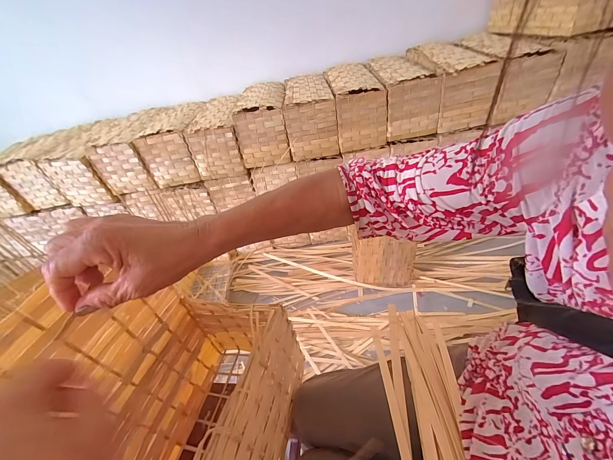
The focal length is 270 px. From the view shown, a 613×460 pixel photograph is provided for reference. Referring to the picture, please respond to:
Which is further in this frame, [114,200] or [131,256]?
[114,200]

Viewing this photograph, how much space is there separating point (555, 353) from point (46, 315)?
0.466m

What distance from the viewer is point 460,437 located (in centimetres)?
32.1

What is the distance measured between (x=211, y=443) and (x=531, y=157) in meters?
0.392

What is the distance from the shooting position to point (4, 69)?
1287 mm

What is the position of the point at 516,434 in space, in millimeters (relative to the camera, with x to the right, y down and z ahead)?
(211, 205, 270)

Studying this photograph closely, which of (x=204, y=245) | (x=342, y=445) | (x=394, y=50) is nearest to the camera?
(x=204, y=245)

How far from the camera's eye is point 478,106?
3.035 feet

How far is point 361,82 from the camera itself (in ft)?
3.243

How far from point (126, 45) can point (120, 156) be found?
56.8 cm

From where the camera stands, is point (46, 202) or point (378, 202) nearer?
point (378, 202)

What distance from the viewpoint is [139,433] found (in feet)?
1.265

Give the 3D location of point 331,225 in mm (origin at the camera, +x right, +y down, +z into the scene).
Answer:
(31, -5, 333)

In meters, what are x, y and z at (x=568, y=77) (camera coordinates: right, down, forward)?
(0.841, -0.489, 0.861)

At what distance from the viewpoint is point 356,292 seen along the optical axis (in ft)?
3.472

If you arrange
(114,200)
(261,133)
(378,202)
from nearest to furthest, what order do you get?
(378,202) → (261,133) → (114,200)

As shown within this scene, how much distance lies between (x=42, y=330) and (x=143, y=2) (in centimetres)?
114.7

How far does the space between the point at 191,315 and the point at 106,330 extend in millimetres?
168

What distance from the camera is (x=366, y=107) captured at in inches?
36.83

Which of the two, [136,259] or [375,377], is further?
[375,377]

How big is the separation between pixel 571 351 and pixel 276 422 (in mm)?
346

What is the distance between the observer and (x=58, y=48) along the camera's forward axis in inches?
48.01

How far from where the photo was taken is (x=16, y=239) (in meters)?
1.255
